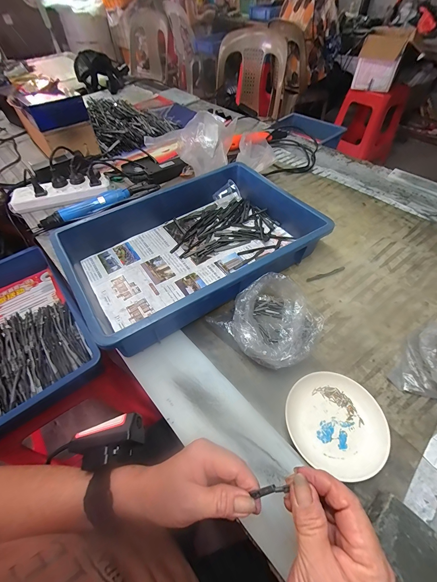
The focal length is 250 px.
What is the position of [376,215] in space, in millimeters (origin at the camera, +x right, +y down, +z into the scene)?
(360, -172, 575)

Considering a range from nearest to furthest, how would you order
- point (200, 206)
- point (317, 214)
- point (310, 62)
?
point (317, 214) < point (200, 206) < point (310, 62)

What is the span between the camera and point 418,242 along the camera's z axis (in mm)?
522

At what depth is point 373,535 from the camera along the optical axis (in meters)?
0.17

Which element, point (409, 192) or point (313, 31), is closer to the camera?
point (409, 192)

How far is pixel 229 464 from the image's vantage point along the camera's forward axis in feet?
0.73

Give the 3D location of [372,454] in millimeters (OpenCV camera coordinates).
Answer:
(183, 195, 301)

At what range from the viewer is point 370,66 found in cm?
144.8

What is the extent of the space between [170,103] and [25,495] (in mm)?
1212

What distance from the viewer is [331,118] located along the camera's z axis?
197.1 cm

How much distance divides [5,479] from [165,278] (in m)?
0.32

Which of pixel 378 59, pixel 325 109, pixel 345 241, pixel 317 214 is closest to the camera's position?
pixel 317 214

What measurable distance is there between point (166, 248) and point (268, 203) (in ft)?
0.80

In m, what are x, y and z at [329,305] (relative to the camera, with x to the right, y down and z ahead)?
(0.192, 0.026, 0.437)

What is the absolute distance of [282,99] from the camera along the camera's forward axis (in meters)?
1.80

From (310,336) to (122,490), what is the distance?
0.29 metres

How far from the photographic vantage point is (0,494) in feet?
0.78

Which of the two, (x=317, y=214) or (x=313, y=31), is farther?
(x=313, y=31)

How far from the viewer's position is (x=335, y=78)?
176.1 cm

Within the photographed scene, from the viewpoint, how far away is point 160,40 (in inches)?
67.56

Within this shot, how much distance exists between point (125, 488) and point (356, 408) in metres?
0.29

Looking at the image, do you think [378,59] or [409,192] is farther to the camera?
[378,59]

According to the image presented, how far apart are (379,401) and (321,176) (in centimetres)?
57.2
